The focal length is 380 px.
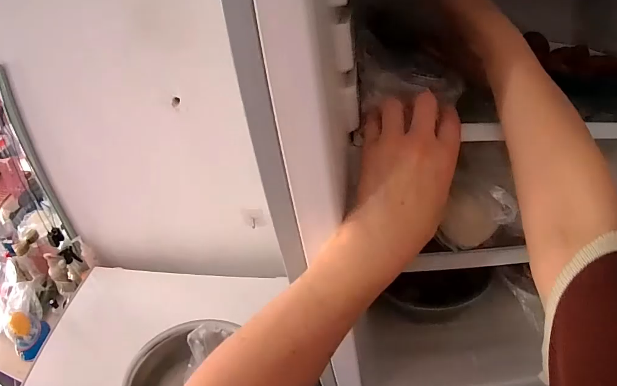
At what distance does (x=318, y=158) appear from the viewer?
253 millimetres

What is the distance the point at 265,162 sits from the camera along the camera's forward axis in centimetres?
26.0

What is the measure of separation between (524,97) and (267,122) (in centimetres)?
21.3

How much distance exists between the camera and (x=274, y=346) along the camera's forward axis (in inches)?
9.55

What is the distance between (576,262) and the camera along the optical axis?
20.5 centimetres

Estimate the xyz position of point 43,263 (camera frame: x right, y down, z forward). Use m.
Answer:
(-1.027, 0.265, 1.164)

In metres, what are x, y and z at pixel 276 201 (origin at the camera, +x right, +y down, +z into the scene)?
(-0.024, 0.006, 0.278)

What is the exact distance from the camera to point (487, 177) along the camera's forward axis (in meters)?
0.377

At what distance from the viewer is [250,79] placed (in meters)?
0.226

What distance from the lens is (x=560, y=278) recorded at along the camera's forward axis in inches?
8.38

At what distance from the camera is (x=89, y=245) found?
1.094m

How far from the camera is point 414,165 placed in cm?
27.6

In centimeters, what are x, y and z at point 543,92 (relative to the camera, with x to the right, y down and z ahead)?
(19.3, -8.5, 26.0)
